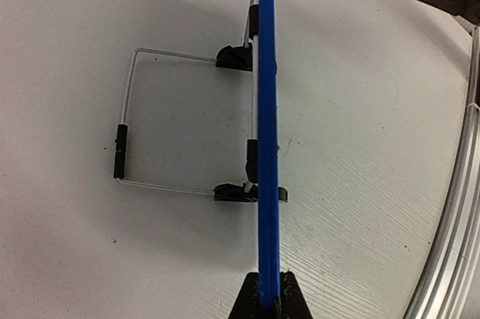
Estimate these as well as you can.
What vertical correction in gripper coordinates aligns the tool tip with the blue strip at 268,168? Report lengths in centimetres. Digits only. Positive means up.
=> 3.9
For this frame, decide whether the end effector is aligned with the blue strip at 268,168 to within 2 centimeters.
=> no
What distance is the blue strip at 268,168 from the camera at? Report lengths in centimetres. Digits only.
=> 8.7
